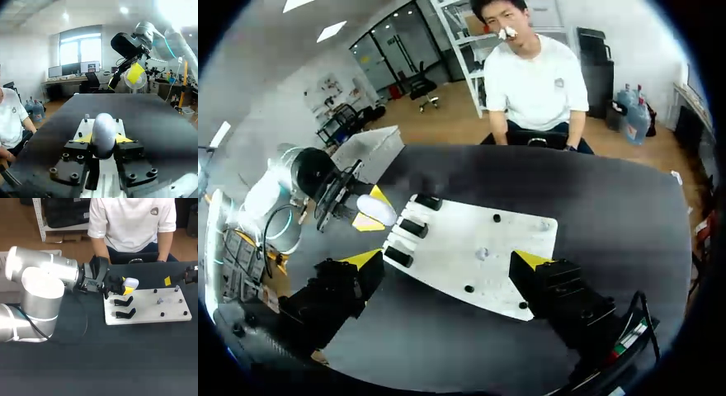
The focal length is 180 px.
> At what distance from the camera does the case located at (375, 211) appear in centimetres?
The case located at (375, 211) sits 20cm from the camera.
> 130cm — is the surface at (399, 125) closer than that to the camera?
no
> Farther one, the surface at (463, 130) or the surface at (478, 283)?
Between the surface at (463, 130) and the surface at (478, 283), the object deeper in the scene is the surface at (463, 130).
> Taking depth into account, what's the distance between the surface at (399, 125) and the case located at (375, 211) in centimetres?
Going straight from the surface at (399, 125) to the case located at (375, 211) covers 288cm.
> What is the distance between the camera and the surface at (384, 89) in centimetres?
From where the picture was taken, the surface at (384, 89) is about 383cm away.
